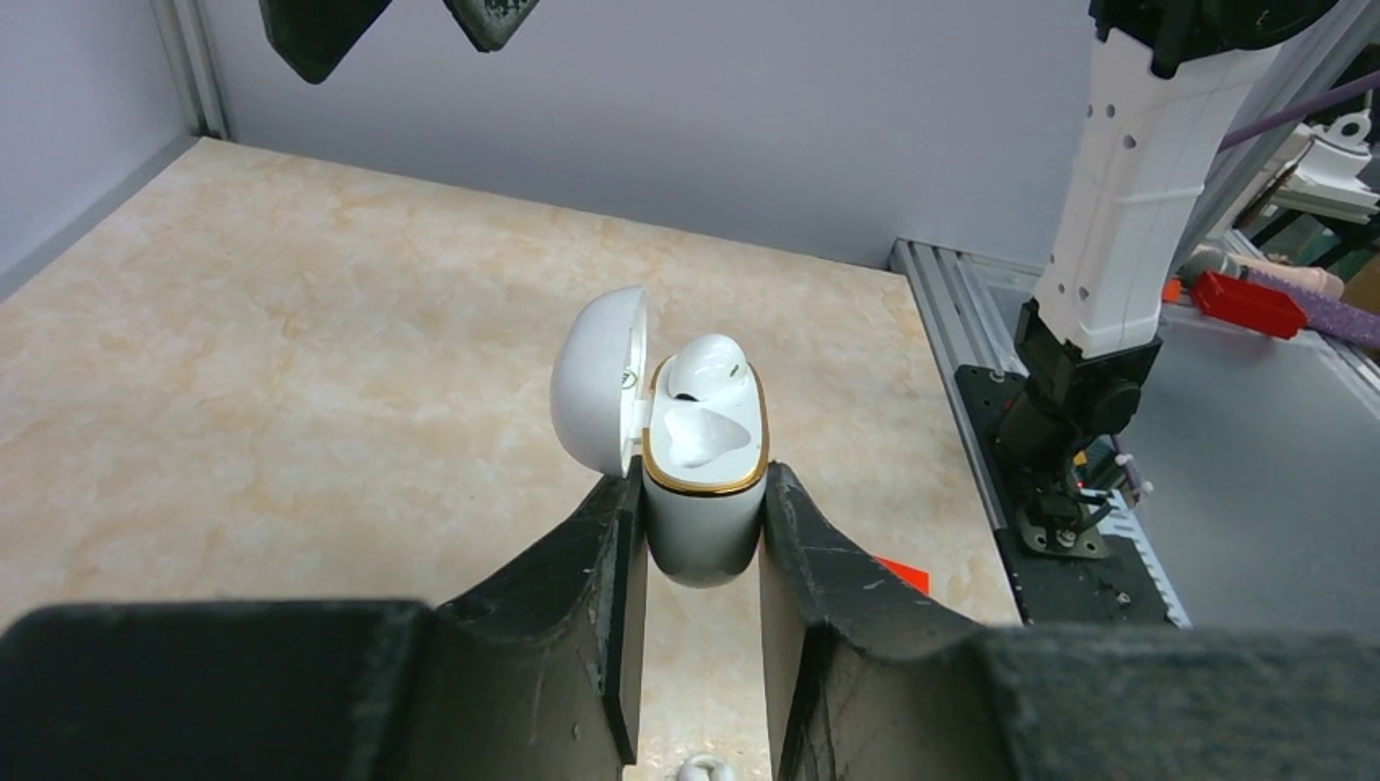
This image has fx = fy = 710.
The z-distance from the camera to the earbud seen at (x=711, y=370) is 132 mm.
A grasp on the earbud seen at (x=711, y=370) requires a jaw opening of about 15 mm.
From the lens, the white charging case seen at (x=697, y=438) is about 123 mm away.
